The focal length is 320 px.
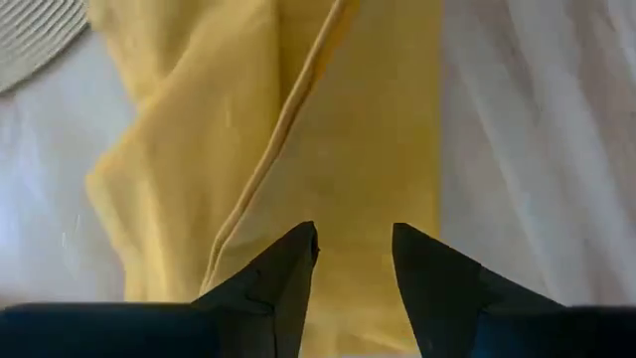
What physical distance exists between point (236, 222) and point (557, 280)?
0.640 ft

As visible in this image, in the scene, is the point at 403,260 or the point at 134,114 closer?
the point at 403,260

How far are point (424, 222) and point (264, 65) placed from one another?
13.1 cm

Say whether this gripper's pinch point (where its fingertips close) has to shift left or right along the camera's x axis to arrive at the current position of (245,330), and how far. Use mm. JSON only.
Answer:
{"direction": "left", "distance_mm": 20}

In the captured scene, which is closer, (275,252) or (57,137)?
(275,252)

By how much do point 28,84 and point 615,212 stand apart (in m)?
0.369

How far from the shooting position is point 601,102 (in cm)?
18.9

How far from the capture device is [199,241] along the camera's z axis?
18.8 cm

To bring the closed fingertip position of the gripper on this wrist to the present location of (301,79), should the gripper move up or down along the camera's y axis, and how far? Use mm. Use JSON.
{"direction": "up", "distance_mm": 78}

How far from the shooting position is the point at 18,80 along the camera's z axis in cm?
20.1

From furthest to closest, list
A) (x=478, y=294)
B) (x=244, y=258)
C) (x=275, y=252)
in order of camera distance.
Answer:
(x=244, y=258) > (x=275, y=252) > (x=478, y=294)

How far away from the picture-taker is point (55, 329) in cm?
3.4

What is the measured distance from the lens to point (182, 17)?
0.191 m

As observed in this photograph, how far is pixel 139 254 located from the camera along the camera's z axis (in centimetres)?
19.5

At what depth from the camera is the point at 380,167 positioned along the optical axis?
190 mm

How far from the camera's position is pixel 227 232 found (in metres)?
0.181

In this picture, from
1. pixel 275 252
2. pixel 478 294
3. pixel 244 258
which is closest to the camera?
pixel 478 294

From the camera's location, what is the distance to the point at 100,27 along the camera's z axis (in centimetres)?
19.7

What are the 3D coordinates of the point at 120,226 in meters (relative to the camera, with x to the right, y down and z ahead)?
(-0.122, 0.027, 0.196)

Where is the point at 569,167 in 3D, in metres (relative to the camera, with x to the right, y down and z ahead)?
(0.150, -0.009, 0.191)

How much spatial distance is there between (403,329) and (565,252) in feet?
0.357

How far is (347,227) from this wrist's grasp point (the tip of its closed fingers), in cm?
8.0

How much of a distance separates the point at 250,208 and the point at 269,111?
0.185 ft

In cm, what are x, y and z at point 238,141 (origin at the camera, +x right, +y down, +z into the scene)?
(-4.7, -2.3, 18.5)

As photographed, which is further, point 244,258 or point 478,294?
point 244,258

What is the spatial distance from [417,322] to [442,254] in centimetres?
2.1

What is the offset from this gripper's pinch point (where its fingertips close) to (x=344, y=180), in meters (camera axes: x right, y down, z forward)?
(0.004, -0.020, 0.079)
